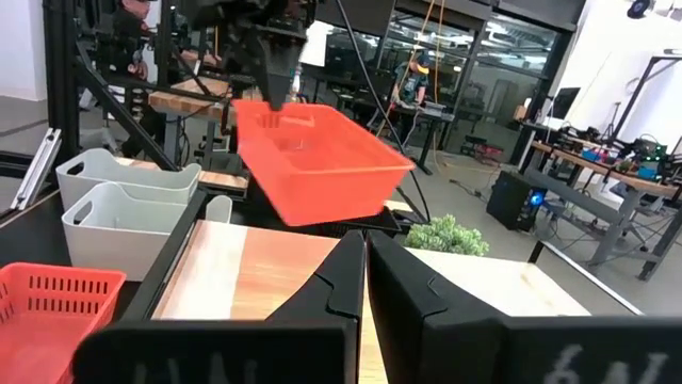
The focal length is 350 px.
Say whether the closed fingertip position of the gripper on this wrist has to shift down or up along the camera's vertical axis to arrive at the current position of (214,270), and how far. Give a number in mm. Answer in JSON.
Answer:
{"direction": "down", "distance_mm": 45}

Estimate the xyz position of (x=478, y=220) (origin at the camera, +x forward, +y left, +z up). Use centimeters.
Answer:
(331.5, -133.3, -27.3)

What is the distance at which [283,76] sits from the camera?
0.34 m

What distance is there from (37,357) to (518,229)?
3.61 meters

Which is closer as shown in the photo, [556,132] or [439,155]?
[556,132]

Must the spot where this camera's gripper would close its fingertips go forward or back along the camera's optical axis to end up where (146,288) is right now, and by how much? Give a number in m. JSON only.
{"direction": "forward", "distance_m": 0.094}

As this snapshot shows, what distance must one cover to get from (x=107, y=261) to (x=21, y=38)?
386.7 centimetres

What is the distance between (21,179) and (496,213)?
3.60 meters

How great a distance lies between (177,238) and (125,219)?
1.149ft

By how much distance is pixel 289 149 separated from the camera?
400mm

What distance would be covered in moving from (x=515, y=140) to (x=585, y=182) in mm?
1609

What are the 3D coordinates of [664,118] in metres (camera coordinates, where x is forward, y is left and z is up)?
(3.207, -3.023, 0.673)

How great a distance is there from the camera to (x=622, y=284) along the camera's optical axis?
2.68 m

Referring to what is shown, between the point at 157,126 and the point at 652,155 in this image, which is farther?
the point at 652,155

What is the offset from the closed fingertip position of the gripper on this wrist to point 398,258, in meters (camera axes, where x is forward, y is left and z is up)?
(-0.024, -0.004, 0.002)

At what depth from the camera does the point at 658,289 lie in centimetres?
272.9

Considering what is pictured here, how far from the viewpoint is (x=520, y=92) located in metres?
4.66

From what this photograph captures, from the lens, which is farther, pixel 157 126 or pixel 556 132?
pixel 556 132

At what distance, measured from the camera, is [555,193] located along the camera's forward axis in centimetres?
319.8

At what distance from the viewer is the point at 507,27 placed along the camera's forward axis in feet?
14.57

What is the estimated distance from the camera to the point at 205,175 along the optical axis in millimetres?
804

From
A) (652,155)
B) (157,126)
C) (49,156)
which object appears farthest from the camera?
(652,155)

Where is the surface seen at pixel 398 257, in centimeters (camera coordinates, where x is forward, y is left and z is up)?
(8.5, -1.4, -1.6)

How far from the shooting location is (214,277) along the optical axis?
0.27 metres

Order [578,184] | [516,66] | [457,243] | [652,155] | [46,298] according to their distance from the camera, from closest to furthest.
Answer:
[46,298] → [457,243] → [652,155] → [578,184] → [516,66]

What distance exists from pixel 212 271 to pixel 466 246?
13.48 inches

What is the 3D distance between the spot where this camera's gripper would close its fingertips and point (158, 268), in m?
0.17
